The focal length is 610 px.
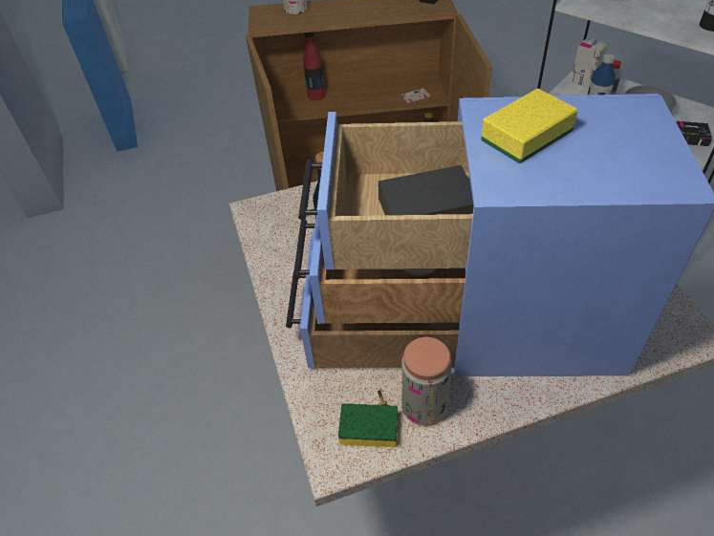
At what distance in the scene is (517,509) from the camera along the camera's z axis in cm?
169.4

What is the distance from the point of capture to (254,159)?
9.213 feet

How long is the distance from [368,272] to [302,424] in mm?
267

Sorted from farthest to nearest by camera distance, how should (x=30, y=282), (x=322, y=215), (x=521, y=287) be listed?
(x=30, y=282) → (x=521, y=287) → (x=322, y=215)

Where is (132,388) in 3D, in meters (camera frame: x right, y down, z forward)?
(-0.737, 0.395, 2.025)

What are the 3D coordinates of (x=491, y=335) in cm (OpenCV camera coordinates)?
(20.8, 10.4, 94.0)

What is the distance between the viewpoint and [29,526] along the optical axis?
1.740m

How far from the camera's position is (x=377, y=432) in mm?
940

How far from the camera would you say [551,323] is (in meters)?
0.912

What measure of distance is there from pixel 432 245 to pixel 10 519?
5.311 ft

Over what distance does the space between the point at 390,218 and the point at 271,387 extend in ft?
4.376

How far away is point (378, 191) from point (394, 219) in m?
0.156

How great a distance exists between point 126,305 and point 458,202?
172.2cm

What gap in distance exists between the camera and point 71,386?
204.3cm

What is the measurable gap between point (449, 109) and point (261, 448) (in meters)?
1.228

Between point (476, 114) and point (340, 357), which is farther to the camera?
point (340, 357)

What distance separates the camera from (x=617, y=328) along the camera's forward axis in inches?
36.04

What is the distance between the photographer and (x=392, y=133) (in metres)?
0.927

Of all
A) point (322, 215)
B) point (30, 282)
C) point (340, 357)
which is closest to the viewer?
point (322, 215)

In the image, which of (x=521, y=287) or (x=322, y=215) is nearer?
(x=322, y=215)

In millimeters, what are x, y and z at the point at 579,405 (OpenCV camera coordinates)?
(359, 222, 983)

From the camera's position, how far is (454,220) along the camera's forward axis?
30.70 inches
